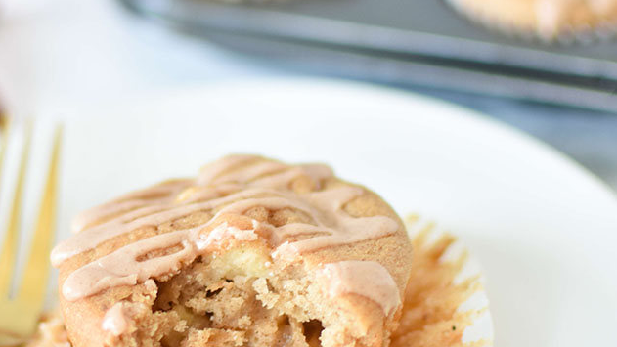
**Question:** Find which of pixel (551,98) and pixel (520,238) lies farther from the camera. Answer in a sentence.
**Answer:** Between pixel (551,98) and pixel (520,238), the object deeper in the scene is pixel (551,98).

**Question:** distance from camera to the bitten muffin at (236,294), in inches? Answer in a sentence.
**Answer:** The depth of the bitten muffin at (236,294) is 14 inches.

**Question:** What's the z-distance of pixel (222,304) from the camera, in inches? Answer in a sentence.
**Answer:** By my estimate, pixel (222,304) is 14 inches from the camera.

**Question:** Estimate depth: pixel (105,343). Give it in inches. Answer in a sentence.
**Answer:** The image puts pixel (105,343) at a depth of 14 inches.

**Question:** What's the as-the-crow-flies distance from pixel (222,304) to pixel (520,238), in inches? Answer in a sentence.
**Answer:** The actual distance between pixel (222,304) and pixel (520,238) is close to 3 inches.

